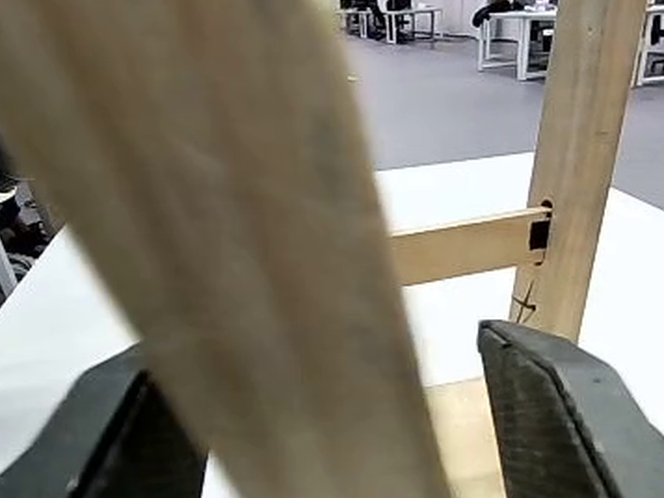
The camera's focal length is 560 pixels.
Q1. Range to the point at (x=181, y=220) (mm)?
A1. approx. 62 mm

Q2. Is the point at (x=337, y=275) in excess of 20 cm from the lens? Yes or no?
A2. no

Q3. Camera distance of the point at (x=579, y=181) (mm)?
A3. approx. 195 mm

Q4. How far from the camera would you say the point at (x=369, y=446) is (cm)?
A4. approx. 7.4 cm

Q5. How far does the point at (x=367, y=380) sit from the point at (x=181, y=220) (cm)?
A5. approx. 3.0 cm

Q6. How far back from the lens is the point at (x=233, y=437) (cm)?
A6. approx. 7.0 cm

